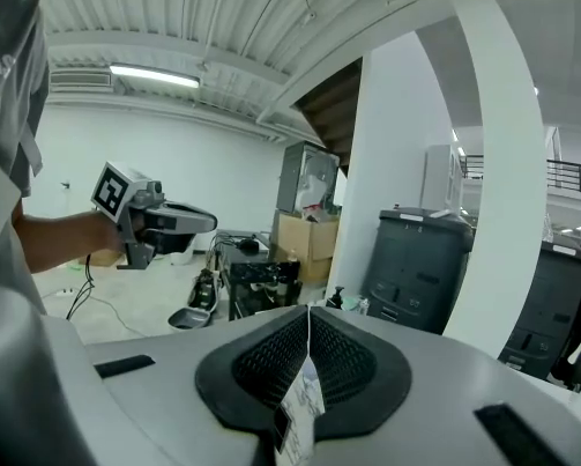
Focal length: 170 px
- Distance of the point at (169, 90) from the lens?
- 7.2 feet
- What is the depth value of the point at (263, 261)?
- 3.8 feet
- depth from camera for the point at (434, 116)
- 5.3 feet
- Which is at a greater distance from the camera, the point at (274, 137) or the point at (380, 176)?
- the point at (274, 137)
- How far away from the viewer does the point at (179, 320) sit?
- 4.7 feet
